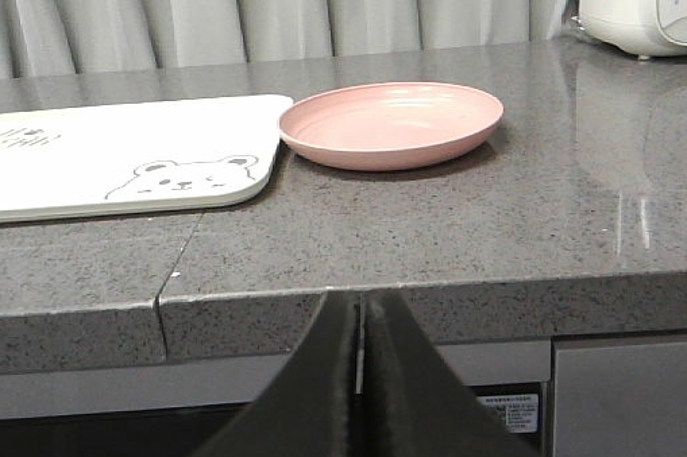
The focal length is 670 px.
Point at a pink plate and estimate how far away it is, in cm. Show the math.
Location: (396, 126)
Opposite edges: (280, 126), (494, 126)
Apparent span = 494 - 280 = 214 px
Actual span: about 18.8 cm
Depth = focal length * actual span / apparent span = 670 * 18.8 / 214 = 58.9 cm
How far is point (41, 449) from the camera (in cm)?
43.8
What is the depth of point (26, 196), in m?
0.53
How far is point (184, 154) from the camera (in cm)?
59.0
